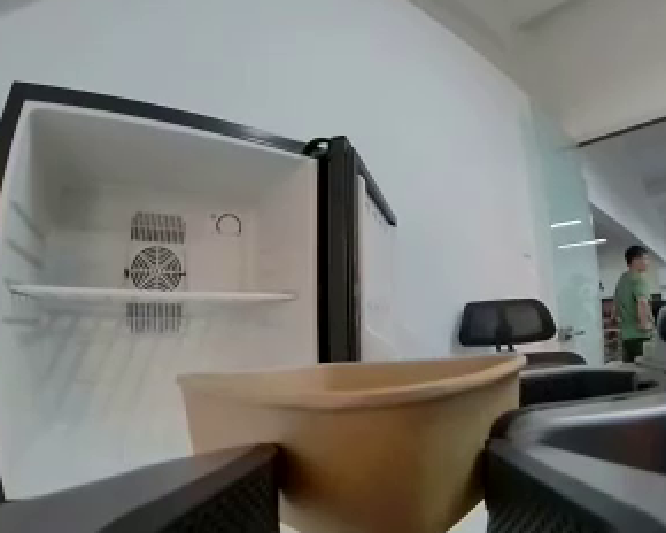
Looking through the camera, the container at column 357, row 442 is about 96 mm away.
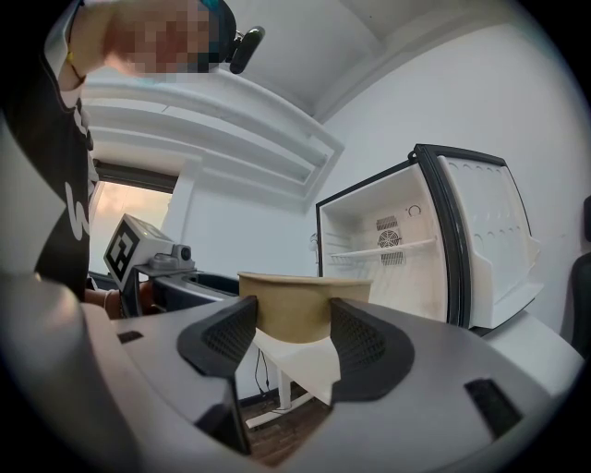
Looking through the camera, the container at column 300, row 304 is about 88 mm away.
